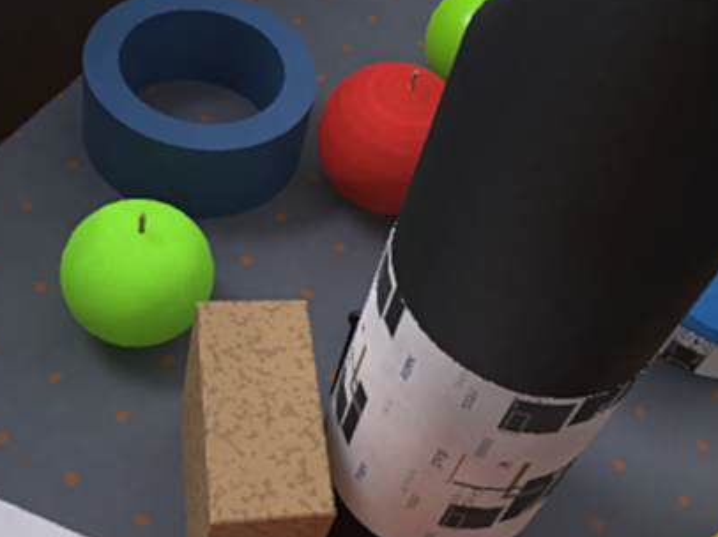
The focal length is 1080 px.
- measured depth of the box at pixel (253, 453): 354 mm
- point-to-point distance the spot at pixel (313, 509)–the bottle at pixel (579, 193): 158 mm
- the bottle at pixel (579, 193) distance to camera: 235 mm
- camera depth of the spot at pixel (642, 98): 225 mm
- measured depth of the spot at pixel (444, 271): 281 mm
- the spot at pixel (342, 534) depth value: 408 mm
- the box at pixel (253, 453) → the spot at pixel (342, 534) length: 72 mm
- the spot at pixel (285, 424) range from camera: 362 mm
